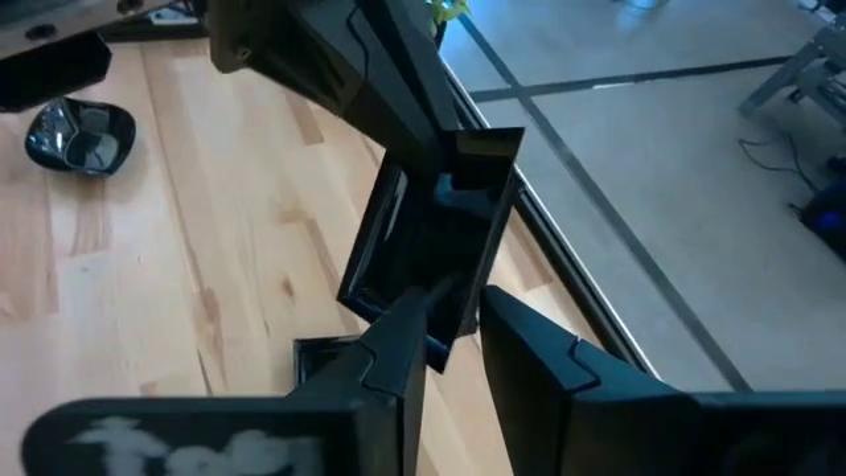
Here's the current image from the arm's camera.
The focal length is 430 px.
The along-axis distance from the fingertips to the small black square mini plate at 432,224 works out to 0.030 metres.
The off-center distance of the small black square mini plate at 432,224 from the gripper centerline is 0.007 metres left.
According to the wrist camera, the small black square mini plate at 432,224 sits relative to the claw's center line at 0.012 metres up.
